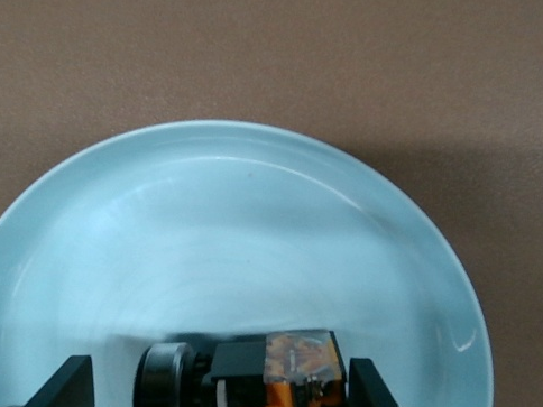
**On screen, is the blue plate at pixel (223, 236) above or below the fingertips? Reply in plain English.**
In the image, the blue plate at pixel (223, 236) is above the fingertips.

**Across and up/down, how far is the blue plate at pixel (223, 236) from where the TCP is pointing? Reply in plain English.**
About 0 centimeters right and 6 centimeters up.

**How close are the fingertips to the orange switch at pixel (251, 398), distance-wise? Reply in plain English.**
About 4 centimeters.

